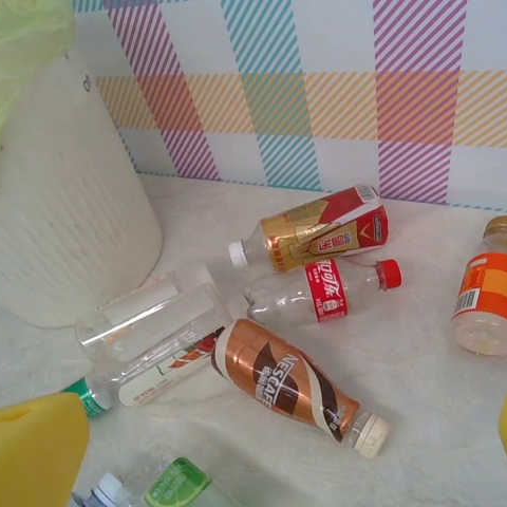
If the arm must grab whichever item is horizontally nearer the right edge of the image, which does it take, the red cap @ (389, 274) or the brown bottle @ (266, 367)?
(A) the red cap
(B) the brown bottle
A
From the viewpoint of someone looking back toward the camera, is the red cap @ (389, 274) right of the brown bottle @ (266, 367)?
(A) yes
(B) no
B
